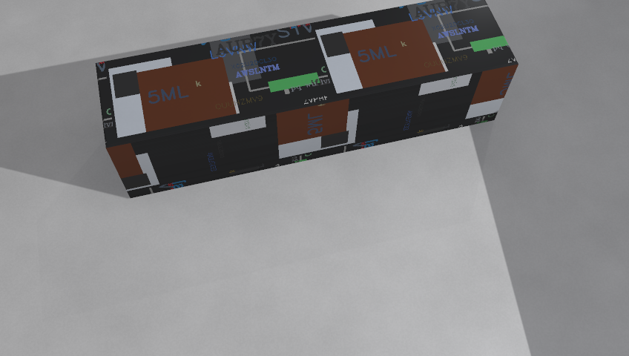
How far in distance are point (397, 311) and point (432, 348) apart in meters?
0.02

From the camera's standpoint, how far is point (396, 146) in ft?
1.02

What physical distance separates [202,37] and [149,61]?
6.9cm

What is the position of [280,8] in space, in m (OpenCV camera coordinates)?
(-0.018, -0.091, 0.354)

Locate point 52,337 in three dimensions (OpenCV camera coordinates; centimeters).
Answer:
(-10.5, 6.4, 26.5)

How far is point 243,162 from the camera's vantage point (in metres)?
0.29

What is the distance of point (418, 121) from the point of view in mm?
302

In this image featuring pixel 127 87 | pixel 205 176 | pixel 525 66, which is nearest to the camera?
pixel 127 87

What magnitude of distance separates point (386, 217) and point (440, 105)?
5.5 cm

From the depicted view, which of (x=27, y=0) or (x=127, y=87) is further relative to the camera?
(x=27, y=0)

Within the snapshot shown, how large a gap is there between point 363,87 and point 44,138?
153mm

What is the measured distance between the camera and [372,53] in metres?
0.28

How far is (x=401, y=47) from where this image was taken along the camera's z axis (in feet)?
0.94

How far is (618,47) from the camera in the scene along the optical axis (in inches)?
13.53

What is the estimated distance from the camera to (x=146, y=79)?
0.903 ft

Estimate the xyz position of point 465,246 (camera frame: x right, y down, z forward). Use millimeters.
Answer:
(65, 30, 287)

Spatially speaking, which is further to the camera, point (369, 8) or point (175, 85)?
point (369, 8)

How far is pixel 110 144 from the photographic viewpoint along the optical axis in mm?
259

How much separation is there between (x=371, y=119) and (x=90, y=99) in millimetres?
139

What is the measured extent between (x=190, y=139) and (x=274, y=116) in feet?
0.12

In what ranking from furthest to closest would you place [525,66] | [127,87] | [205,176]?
[525,66] > [205,176] > [127,87]

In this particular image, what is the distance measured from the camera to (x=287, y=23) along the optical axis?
349 mm

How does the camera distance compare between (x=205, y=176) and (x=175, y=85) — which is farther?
(x=205, y=176)
